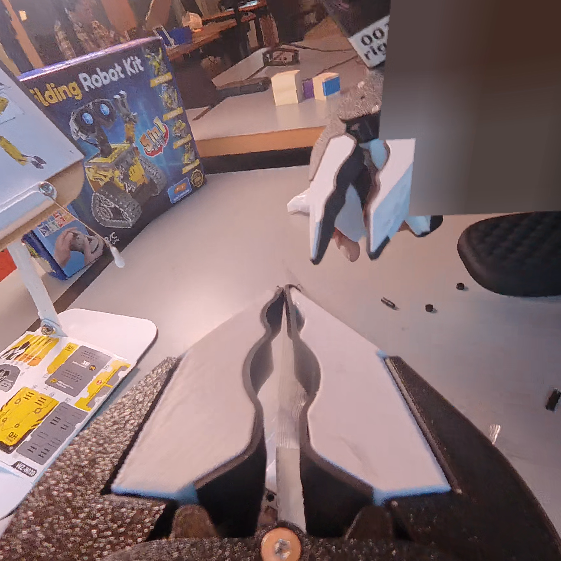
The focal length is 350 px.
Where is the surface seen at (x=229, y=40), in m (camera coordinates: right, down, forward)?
(-0.552, -2.540, 4.248)

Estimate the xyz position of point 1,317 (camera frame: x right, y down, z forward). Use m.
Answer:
(-0.378, 0.056, 0.481)

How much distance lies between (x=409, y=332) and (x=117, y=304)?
35.4 cm

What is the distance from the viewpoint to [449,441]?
0.225ft

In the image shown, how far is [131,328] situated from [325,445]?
38.0 centimetres

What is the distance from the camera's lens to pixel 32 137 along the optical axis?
0.325 meters

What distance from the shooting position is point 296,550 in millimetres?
47

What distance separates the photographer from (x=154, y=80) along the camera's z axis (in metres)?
0.587

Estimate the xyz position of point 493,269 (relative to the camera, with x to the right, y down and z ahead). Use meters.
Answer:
(0.208, -0.007, 0.340)

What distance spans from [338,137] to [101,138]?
405 mm

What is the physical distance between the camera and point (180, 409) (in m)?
0.078

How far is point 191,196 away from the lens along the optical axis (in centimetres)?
68.8

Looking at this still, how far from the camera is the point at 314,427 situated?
0.237 ft

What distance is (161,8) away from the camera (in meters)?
3.179

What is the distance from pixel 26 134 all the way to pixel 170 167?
0.327 m

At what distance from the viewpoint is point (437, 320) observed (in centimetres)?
32.5
